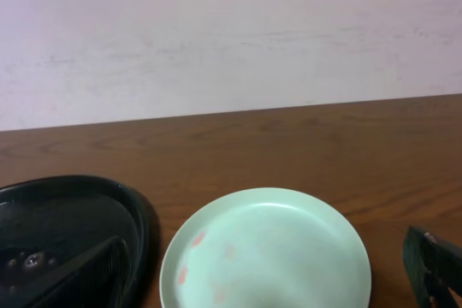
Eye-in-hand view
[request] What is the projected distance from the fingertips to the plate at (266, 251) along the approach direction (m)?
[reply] 0.146
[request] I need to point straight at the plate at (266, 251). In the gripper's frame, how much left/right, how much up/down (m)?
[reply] right: 0.008, down: 0.139
